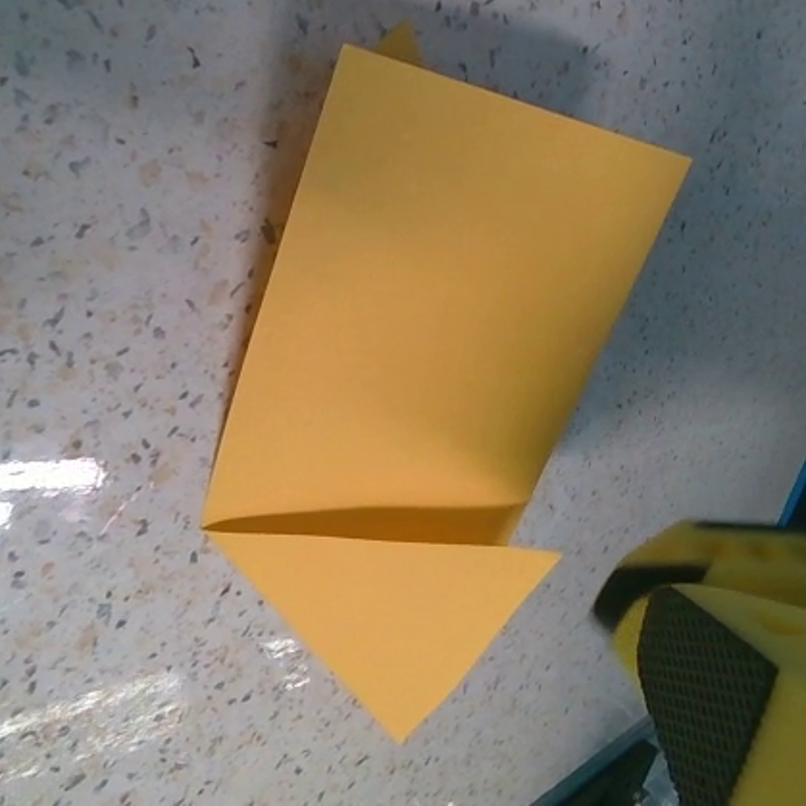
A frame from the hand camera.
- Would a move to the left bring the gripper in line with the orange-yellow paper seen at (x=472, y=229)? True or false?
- false
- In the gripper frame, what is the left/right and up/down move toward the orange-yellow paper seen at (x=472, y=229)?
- 0.034 m right, 0.023 m up
